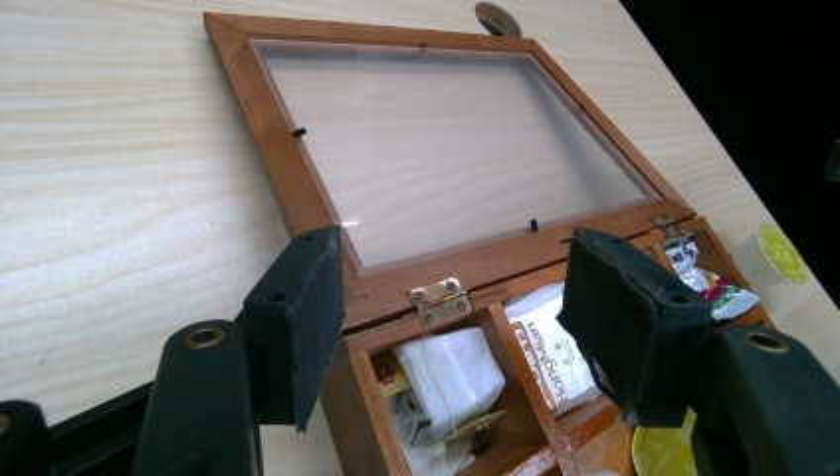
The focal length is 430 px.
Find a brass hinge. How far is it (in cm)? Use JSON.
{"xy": [442, 302], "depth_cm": 16.8}
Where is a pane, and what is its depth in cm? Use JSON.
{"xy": [458, 153], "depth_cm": 28.5}
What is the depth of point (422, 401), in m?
0.151
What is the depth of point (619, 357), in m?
0.079
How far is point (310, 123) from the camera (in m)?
0.242
